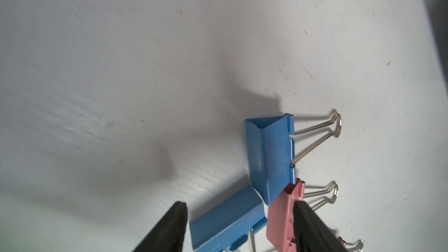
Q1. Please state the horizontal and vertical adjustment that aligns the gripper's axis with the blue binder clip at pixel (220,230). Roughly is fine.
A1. Left: 13 mm, down: 30 mm.

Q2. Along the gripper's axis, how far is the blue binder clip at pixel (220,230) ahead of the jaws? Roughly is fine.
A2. 6 mm.

